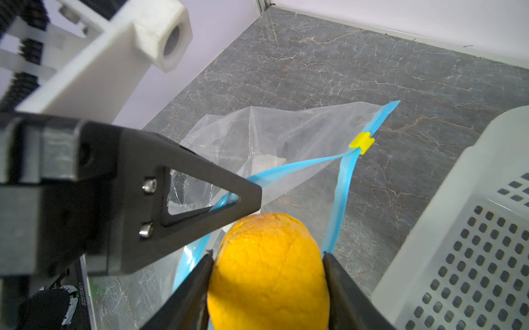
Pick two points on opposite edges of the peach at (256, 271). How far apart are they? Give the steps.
True size ≈ 4.8 cm
Edge pixels: (212, 271), (324, 271)
Size in pixels = 324 − 212 = 112 px
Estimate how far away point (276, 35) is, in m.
0.480
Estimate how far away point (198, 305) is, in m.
0.074
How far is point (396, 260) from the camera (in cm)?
13.8
